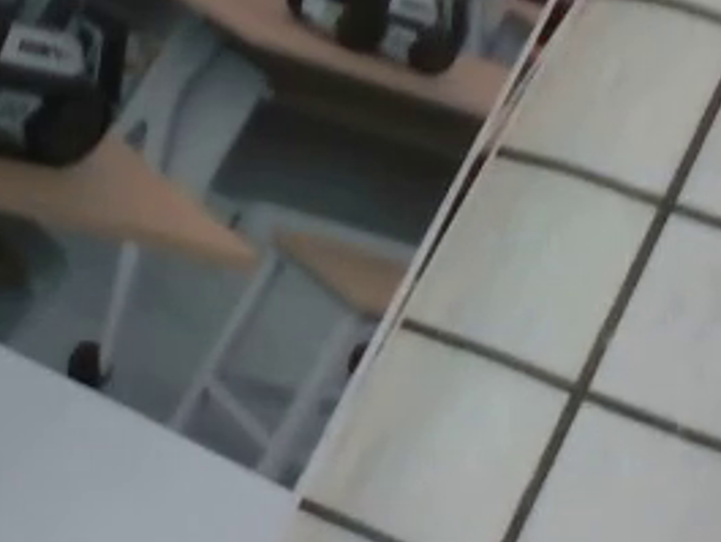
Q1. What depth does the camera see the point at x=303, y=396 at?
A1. 305 mm.

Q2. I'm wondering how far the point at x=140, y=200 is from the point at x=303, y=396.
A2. 53 mm.

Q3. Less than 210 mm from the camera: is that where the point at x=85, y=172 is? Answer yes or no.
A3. No.

